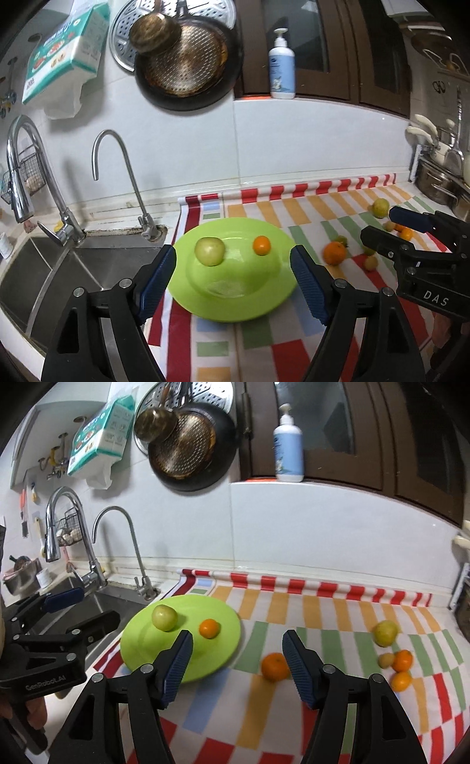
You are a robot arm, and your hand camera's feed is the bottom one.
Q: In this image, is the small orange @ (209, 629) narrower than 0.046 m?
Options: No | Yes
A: Yes
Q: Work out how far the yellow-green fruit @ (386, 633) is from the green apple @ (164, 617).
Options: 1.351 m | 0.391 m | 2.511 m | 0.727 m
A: 0.391 m
